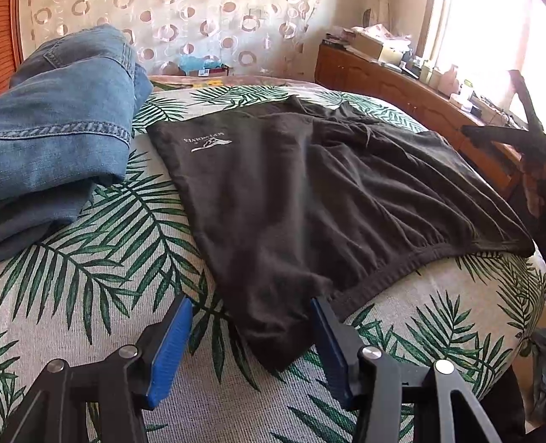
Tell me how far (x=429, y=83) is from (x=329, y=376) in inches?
78.01

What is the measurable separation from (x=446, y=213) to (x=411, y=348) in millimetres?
132

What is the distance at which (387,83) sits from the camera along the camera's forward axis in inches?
56.56

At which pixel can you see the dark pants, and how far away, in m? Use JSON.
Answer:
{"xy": [311, 205], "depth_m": 0.178}

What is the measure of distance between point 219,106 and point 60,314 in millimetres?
287

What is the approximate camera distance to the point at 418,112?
1.284 meters

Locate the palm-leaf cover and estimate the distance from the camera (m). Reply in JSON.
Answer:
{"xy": [58, 306], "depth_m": 0.103}

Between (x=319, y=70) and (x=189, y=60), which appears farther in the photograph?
(x=319, y=70)

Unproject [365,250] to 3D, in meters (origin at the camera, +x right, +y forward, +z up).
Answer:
(0.059, 0.157, -0.018)

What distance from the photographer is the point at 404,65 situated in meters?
1.479

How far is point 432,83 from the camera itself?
4.449ft

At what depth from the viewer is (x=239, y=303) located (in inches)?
4.79

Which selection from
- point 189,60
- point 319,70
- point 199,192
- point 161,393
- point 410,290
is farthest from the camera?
point 319,70

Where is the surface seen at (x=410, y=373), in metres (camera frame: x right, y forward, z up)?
(0.046, 0.065, -0.048)

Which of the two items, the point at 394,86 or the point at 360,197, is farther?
the point at 394,86

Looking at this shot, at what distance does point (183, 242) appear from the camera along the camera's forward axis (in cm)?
15.0

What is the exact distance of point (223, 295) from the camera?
0.126 meters

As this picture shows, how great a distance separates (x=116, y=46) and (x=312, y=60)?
228.3 centimetres

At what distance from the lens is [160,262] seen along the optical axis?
0.137 metres
